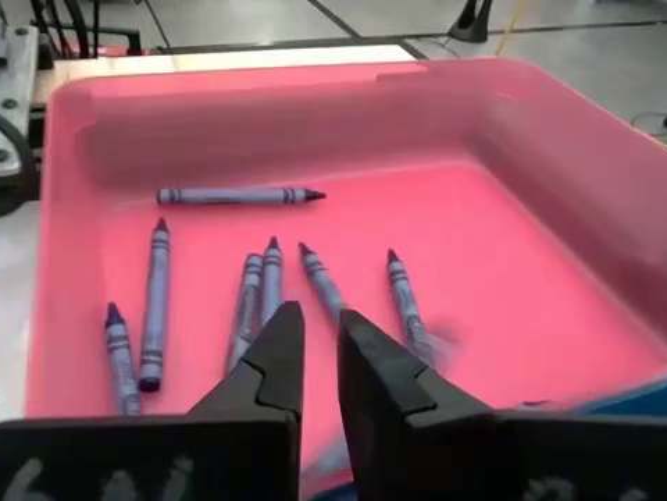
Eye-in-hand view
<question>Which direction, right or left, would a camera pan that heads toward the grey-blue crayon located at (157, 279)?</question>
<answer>left</answer>
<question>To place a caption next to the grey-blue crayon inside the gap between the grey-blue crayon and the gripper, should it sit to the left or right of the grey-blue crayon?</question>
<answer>right</answer>
